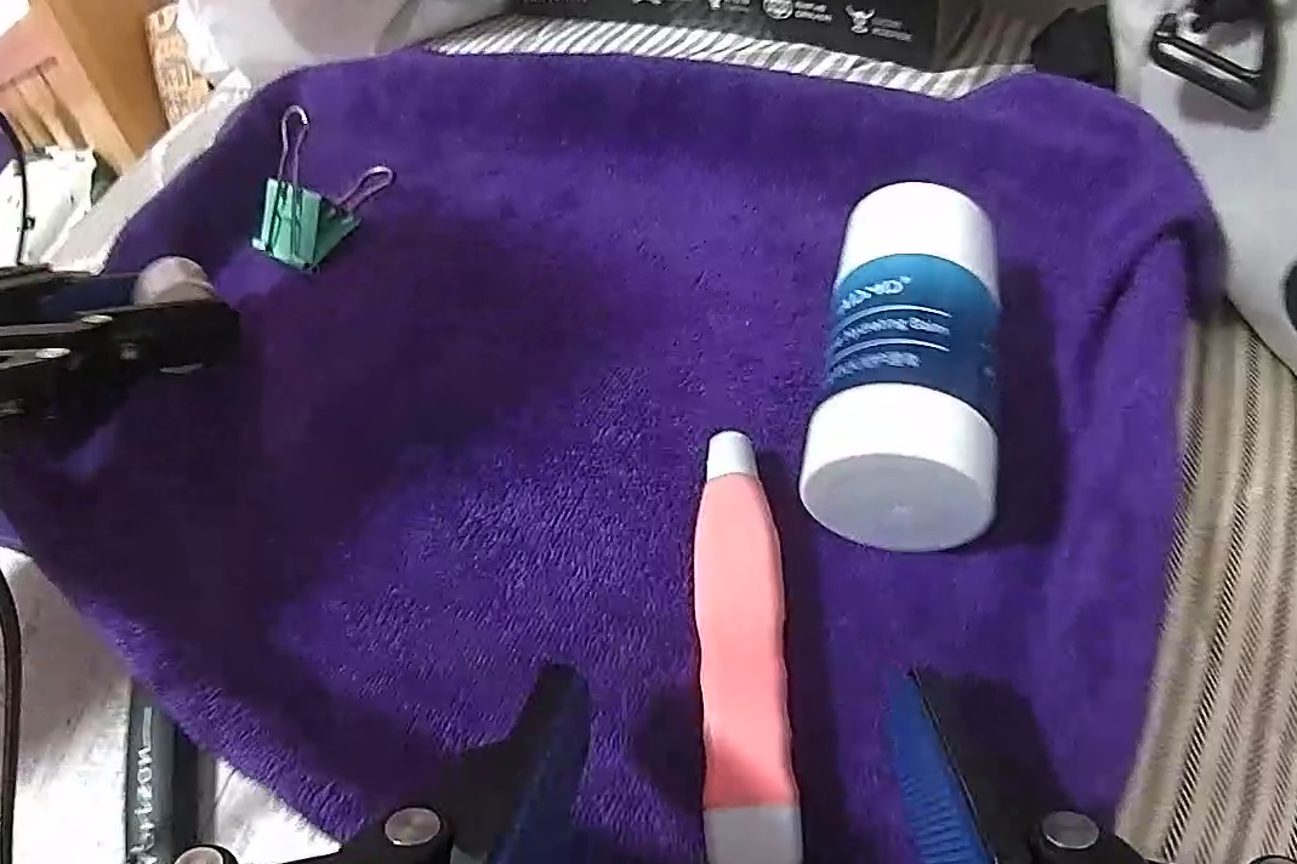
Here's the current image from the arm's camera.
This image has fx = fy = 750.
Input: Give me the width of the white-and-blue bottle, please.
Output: ~0.033 m
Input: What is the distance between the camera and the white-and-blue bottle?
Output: ~0.127 m
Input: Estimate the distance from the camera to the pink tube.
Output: ~0.129 m
